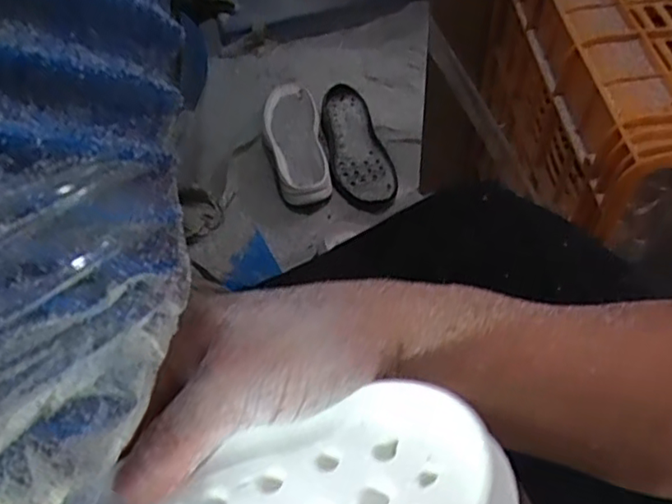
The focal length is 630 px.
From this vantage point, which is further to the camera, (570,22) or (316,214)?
(316,214)

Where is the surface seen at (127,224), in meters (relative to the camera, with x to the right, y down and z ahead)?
(-0.040, -0.005, 0.123)

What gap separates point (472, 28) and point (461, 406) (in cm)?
79.6

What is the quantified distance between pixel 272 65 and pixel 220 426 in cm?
116.7

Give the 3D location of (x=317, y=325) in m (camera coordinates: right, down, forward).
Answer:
(-0.007, 0.026, 0.226)

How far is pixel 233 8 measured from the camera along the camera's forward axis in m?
1.36

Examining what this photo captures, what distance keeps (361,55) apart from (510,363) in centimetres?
118.9

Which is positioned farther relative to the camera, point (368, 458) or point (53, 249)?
point (368, 458)

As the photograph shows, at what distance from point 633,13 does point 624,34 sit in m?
0.03

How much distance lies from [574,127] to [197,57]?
0.91 metres

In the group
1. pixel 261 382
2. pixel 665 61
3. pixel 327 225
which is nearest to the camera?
pixel 261 382

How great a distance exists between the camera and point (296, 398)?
21.6cm

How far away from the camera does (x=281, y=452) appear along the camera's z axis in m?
0.23

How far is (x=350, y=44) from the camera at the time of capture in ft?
4.45

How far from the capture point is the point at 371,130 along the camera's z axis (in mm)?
1189

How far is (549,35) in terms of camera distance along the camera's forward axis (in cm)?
64.5

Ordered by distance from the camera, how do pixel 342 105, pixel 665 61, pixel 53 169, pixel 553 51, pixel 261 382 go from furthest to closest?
pixel 342 105 → pixel 553 51 → pixel 665 61 → pixel 261 382 → pixel 53 169

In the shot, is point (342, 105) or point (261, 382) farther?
point (342, 105)

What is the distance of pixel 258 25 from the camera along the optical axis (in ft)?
4.38

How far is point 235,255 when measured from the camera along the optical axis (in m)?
1.02

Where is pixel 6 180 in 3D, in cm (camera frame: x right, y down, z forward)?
(-5.1, -1.1, 10.0)

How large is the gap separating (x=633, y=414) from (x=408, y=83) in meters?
1.12

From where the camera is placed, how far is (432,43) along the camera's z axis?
0.85m
